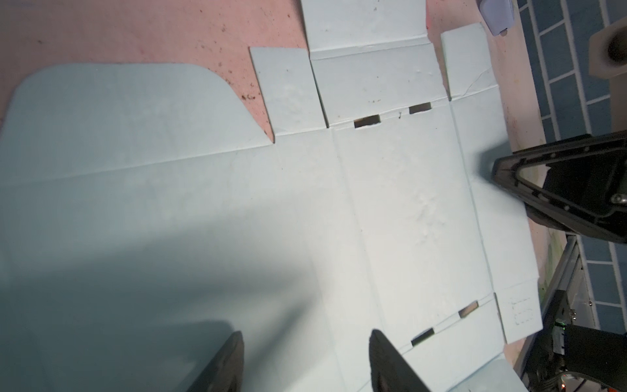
**Roughly how far is the spot at column 359, row 157 from the spot at column 134, row 164 in the actual scene?**
0.117m

**camera to the spot at column 231, row 183 distance pls**
0.105m

**Depth to the spot at column 413, row 18, please.**
0.167m

**What's the distance to the spot at column 359, row 157 from the camera position?**
0.141m

